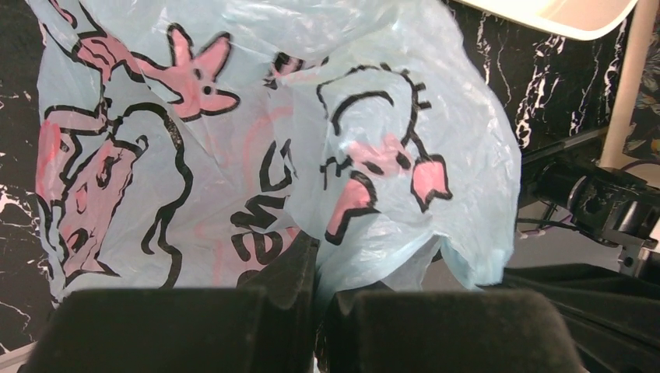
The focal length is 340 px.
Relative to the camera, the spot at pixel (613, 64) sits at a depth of 47 cm.
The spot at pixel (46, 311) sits 35 cm from the camera.
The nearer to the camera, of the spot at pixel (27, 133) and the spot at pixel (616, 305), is the spot at pixel (616, 305).
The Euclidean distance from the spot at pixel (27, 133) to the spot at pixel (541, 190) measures 61 cm.
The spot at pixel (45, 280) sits 33 cm from the camera.
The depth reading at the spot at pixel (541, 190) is 49 cm.
